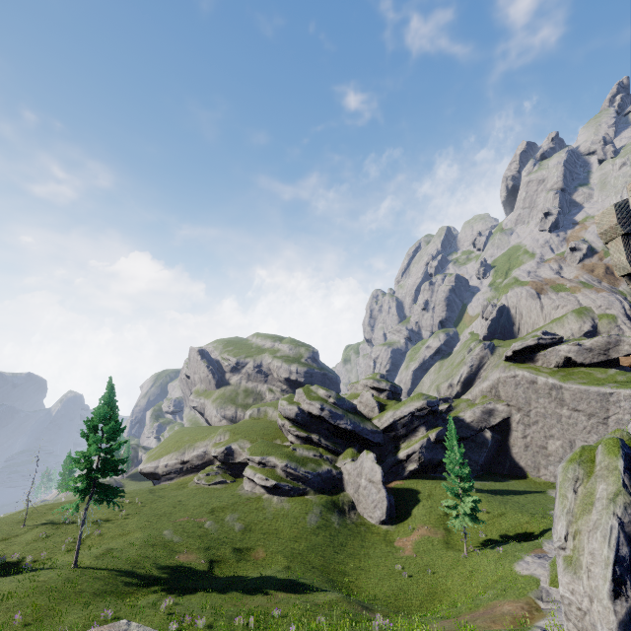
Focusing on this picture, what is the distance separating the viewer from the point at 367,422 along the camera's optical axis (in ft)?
180

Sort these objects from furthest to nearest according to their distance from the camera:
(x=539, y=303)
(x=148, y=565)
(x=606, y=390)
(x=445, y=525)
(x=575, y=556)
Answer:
(x=539, y=303) > (x=606, y=390) > (x=445, y=525) > (x=148, y=565) > (x=575, y=556)

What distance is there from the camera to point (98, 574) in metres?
25.6

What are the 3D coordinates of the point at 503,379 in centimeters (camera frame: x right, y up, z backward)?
(3427, -1160, -5756)

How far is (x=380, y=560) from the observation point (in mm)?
35250

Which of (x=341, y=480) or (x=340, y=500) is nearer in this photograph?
(x=340, y=500)

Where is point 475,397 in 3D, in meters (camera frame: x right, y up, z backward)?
(31.94, -16.41, -62.91)

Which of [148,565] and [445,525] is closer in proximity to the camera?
[148,565]

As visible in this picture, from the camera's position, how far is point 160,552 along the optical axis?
30.6m

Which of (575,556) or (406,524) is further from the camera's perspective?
(406,524)

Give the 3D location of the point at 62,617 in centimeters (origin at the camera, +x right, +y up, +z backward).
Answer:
(-1588, -1898, -1981)

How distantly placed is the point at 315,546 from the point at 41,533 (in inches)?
1160

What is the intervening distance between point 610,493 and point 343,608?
19.4 meters

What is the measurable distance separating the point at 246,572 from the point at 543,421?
48.5 m

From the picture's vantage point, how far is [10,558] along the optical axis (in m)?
29.7

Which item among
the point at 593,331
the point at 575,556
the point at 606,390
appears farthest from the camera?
the point at 593,331

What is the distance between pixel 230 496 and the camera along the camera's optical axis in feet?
148

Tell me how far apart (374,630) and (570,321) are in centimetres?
6974

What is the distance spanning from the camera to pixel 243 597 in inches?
975

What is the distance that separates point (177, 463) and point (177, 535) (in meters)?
24.8

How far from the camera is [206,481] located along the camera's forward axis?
50156 mm

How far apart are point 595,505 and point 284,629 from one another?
19553 millimetres

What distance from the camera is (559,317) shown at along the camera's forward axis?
224 feet
